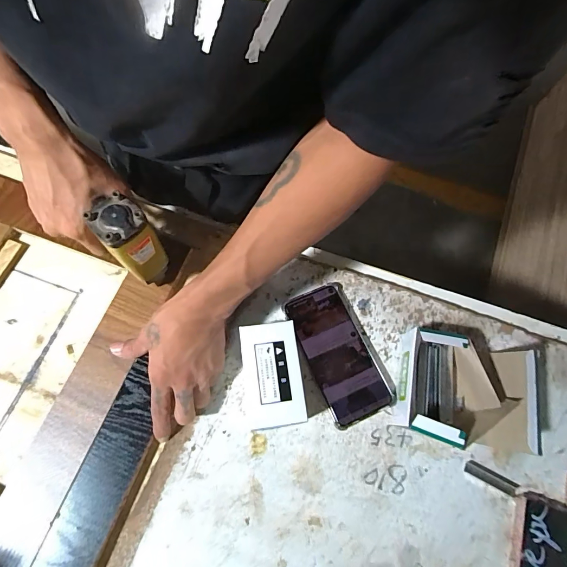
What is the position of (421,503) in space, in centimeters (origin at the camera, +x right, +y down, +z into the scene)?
(15.2, 24.3, 39.4)

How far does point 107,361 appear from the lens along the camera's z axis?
0.412 metres

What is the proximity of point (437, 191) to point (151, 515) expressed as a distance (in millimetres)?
1652

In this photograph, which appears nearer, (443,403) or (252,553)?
(252,553)

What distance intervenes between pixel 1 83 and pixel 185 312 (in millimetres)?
238

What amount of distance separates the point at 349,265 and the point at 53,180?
35.9 cm

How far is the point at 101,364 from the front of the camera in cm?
41.1

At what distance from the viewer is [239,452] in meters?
0.401

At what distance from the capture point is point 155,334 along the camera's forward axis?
0.365 m

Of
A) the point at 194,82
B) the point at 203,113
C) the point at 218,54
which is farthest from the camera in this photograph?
the point at 203,113

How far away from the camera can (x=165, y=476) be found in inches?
15.35

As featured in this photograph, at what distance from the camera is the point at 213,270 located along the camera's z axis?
1.124ft

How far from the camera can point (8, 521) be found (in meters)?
0.361

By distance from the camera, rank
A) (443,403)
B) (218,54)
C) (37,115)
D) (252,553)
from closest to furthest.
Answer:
(218,54) → (37,115) → (252,553) → (443,403)

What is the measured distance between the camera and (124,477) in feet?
1.238

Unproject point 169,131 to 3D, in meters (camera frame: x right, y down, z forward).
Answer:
(-0.091, -0.121, 0.284)

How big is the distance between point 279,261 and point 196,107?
0.486ft

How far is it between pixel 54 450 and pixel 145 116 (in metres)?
0.356

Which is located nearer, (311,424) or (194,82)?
(194,82)

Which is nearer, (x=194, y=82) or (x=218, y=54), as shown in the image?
(x=218, y=54)

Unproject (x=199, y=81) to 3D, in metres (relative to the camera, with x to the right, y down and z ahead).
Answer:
(-0.053, -0.126, 0.222)

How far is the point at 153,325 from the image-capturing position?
0.367m
